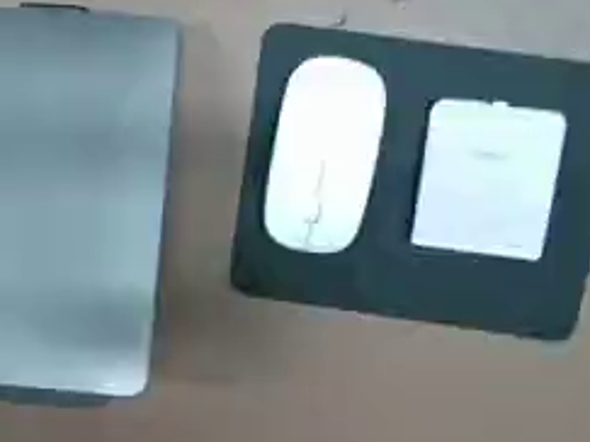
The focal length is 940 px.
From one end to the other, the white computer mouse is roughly 11.0 cm.
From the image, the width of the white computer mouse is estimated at 5.7 cm.
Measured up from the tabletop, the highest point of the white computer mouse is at 2.5 cm.
